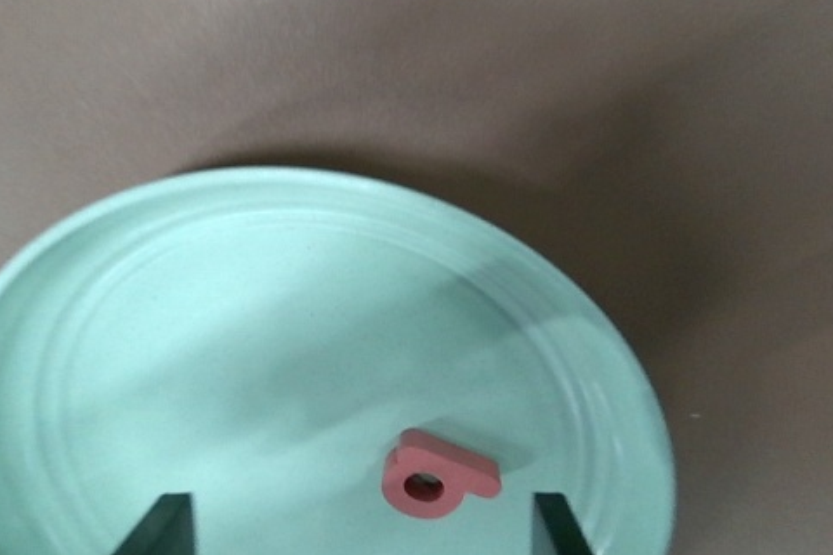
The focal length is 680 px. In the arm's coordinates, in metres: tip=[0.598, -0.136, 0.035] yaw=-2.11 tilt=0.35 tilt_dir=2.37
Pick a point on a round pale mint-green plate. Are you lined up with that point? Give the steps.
Round pale mint-green plate: at (229, 337)
Where the gripper would land: (380, 427)
Offset right in the picture ≈ -0.041 m
Offset up in the picture ≈ 0.029 m
Picture right, in the arm's axes = (cos(yaw), sin(yaw)) = (cos(-2.11), sin(-2.11)) = (-0.513, -0.858)
Picture up, in the arm's axes = (-sin(yaw), cos(yaw)) = (0.858, -0.513)
Move = offset right × picture right + offset up × picture up = -0.041 × (-0.513, -0.858) + 0.029 × (0.858, -0.513) = (0.046, 0.020) m
Goal = tip + move = (0.598, -0.136) + (0.046, 0.020) = (0.644, -0.116) m
Length of the move = √(0.046² + 0.020²) = 0.050 m
Lined up (within 0.02 m)? 0.050 ≥ 0.02, so no
